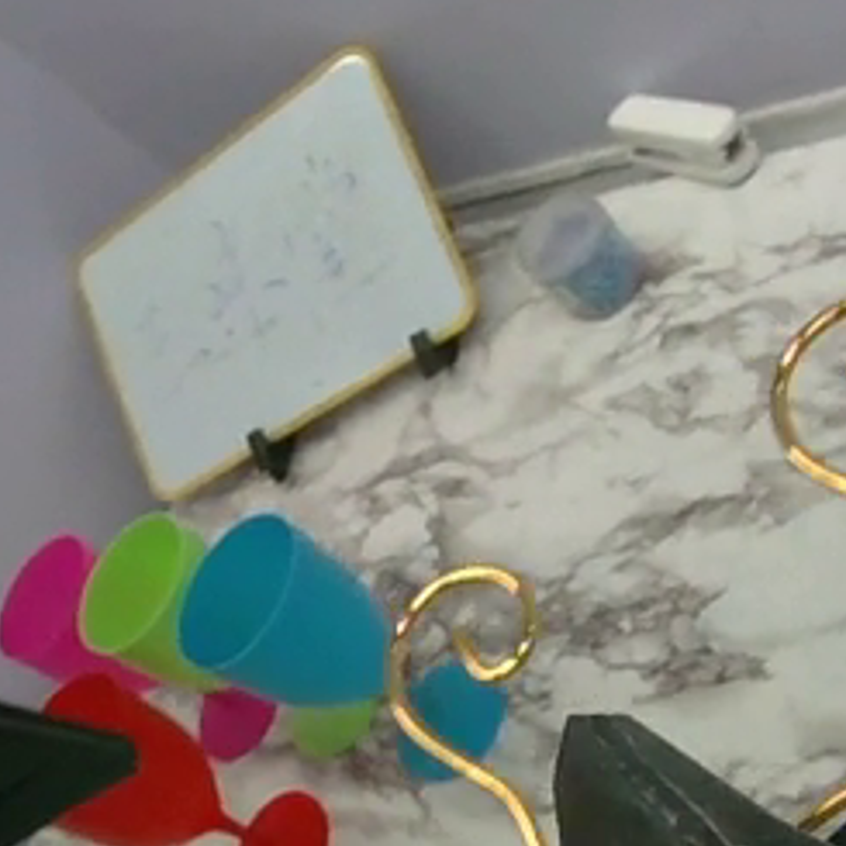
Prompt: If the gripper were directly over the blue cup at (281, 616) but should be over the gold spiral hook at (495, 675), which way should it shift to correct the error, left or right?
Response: right

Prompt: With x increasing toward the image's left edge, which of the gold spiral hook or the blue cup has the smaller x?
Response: the gold spiral hook

